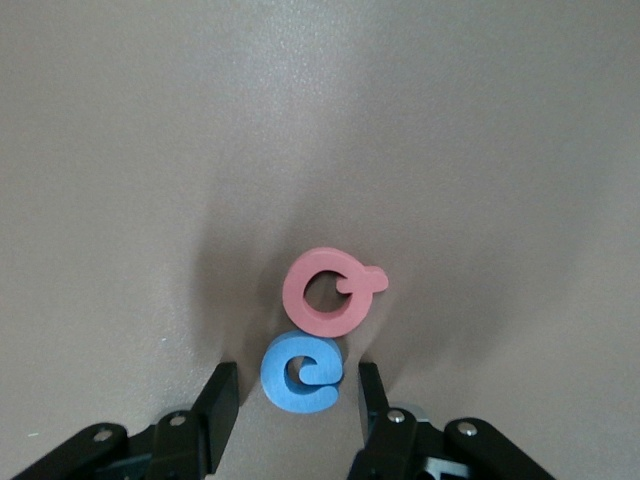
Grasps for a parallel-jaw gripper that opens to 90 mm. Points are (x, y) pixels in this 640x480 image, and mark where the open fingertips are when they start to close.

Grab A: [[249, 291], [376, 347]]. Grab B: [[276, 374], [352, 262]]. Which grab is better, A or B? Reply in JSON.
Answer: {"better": "A", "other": "too_narrow"}

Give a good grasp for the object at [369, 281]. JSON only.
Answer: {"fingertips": [[249, 298], [375, 348]]}

